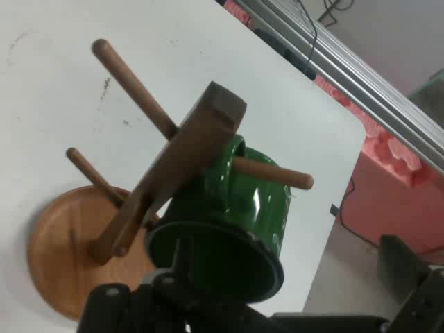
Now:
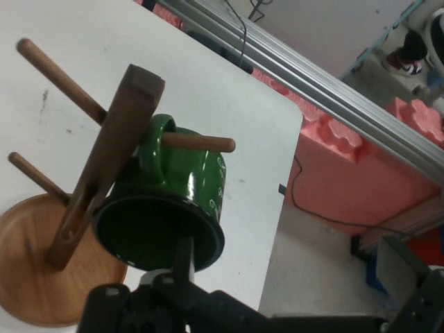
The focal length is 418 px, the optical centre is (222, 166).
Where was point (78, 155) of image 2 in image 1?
[132, 148]
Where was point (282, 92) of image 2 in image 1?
[343, 103]
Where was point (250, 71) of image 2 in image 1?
[313, 78]
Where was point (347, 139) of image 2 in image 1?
[406, 161]
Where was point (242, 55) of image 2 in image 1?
[308, 61]
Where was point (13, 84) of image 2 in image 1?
[79, 68]
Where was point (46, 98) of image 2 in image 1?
[107, 86]
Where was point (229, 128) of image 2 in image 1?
[286, 138]
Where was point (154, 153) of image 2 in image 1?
[222, 177]
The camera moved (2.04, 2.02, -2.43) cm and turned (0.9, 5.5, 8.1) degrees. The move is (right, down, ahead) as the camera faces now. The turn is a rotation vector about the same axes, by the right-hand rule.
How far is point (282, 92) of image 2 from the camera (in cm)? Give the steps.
In image 1: (343, 103)
Lens distortion: small
With the camera's turn undone = (343, 103) rotated by (-0.9, -5.5, -8.1) degrees = (291, 98)
Disparity in x = 291 - 282 = 9 px, too small to triangulate
Depth ≈ 116.8 cm
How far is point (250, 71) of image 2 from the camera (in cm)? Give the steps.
In image 1: (313, 78)
Lens distortion: small
With the camera's turn undone = (313, 78) rotated by (-0.9, -5.5, -8.1) degrees = (259, 77)
Disparity in x = 259 - 250 = 9 px, too small to triangulate
Depth ≈ 109.1 cm
